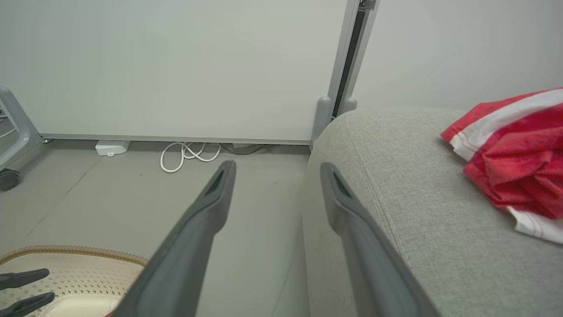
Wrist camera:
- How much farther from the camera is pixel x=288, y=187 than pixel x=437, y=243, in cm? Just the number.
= 51.7
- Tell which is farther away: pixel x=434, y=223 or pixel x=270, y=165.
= pixel x=270, y=165
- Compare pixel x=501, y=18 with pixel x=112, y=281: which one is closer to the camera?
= pixel x=112, y=281
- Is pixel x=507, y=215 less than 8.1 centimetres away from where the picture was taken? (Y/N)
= N.
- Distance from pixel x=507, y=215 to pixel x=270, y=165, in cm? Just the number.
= 62.9
